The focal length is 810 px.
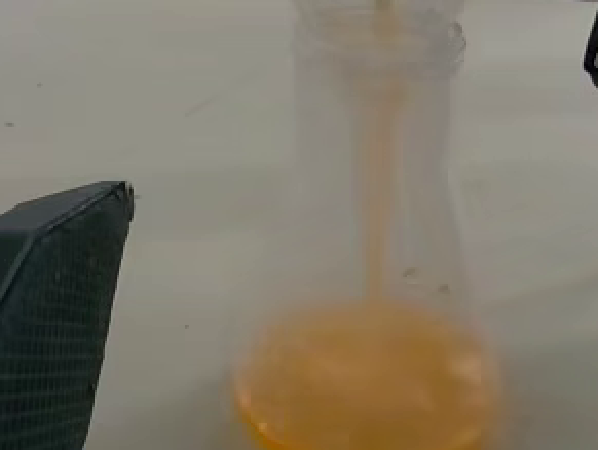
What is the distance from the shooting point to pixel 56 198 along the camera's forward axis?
9.4 cm

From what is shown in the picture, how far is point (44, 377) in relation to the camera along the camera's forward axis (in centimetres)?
7.6

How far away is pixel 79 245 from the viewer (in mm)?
86

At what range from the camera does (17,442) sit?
0.233 ft

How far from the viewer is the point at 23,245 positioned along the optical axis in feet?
0.249

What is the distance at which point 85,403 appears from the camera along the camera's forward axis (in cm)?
8.7

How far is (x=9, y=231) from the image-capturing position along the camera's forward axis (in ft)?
0.260

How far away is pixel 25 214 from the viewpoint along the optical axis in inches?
3.34

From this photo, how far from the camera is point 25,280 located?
73 mm
